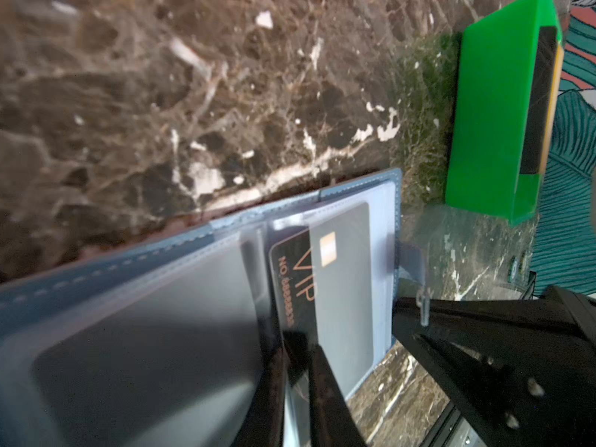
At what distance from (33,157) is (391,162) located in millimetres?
136

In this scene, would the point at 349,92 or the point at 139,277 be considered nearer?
the point at 139,277

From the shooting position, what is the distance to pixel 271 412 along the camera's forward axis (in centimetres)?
6.5

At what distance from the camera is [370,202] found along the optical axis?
0.389 feet

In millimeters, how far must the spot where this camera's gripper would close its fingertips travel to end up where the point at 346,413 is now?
34

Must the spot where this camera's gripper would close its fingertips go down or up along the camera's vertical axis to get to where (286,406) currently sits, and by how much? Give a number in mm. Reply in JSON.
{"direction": "down", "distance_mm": 17}

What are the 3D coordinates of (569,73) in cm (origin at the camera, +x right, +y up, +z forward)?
(53.5, 27.7, 49.3)

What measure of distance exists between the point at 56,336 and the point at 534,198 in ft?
0.964

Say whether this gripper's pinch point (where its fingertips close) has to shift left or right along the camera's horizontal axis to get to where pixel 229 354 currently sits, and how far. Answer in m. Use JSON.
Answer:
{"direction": "left", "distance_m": 0.020}

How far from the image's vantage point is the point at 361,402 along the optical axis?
15.2 cm

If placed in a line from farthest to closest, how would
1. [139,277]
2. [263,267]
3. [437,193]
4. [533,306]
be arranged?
1. [437,193]
2. [533,306]
3. [263,267]
4. [139,277]

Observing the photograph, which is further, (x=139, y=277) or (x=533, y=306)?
(x=533, y=306)

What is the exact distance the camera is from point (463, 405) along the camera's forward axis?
0.446 feet

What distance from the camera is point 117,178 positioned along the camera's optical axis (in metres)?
0.060

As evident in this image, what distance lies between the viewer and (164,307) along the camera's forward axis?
6.7 centimetres

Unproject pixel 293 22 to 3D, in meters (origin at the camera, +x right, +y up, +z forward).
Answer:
(-0.002, 0.065, 0.084)

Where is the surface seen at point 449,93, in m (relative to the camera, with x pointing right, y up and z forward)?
(0.102, 0.083, 0.169)

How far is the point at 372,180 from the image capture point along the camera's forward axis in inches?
4.83

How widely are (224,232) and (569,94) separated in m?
0.743

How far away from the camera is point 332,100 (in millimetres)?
101

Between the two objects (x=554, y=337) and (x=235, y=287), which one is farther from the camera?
(x=554, y=337)

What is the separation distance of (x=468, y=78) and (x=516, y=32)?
0.097 feet

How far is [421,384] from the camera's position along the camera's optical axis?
21.3 cm

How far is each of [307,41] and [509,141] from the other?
13.7 centimetres

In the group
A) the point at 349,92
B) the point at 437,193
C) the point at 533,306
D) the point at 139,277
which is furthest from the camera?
the point at 437,193

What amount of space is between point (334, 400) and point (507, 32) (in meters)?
0.197

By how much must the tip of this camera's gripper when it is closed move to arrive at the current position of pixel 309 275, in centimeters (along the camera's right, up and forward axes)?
(0.6, 2.9, 0.1)
